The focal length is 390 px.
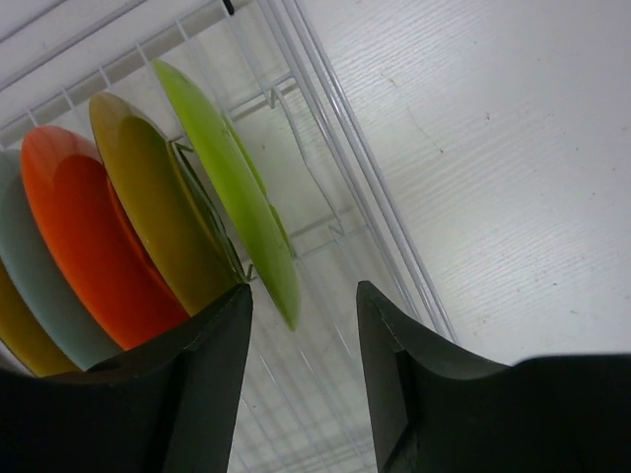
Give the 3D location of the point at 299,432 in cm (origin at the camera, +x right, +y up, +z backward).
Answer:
(-1.5, -16.2, -32.6)

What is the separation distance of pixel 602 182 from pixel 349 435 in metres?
0.270

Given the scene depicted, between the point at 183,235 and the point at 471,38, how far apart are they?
0.722 ft

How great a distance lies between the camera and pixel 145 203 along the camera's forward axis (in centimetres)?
14.2

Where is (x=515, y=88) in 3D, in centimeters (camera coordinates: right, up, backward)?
(13.0, 9.9, -25.4)

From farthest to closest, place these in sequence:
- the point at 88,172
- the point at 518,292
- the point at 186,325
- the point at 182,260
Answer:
1. the point at 518,292
2. the point at 88,172
3. the point at 182,260
4. the point at 186,325

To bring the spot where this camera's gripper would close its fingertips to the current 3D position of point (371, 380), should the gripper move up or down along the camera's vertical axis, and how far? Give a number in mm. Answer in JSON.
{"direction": "down", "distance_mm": 21}

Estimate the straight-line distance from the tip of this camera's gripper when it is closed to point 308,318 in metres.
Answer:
0.158

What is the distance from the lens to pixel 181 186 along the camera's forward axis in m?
0.165

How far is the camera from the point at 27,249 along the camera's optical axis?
0.152m

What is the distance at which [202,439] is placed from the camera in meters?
0.086

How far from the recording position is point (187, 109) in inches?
6.02

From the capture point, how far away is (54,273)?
15.5 cm

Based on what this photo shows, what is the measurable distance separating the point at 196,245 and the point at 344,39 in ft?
0.579

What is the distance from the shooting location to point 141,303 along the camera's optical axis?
0.530 feet

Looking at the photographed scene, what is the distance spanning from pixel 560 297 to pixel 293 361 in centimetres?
20.7

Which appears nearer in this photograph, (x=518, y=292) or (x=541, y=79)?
(x=541, y=79)

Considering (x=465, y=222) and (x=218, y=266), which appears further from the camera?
(x=465, y=222)

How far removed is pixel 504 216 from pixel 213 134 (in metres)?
0.210

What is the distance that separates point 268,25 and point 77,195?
16.8 centimetres

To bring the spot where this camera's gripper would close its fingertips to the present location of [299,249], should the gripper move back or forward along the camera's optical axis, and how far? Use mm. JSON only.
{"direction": "forward", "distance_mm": 139}

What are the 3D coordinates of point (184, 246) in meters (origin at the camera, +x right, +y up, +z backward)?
(-0.052, -0.003, -0.152)

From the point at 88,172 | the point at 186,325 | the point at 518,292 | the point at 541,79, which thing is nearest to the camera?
the point at 186,325

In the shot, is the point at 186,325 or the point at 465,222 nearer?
the point at 186,325

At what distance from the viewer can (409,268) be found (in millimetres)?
287

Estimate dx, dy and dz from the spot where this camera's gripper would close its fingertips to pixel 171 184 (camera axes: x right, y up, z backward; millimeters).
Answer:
(-54, 41, -9)

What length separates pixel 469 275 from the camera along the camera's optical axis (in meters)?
0.285
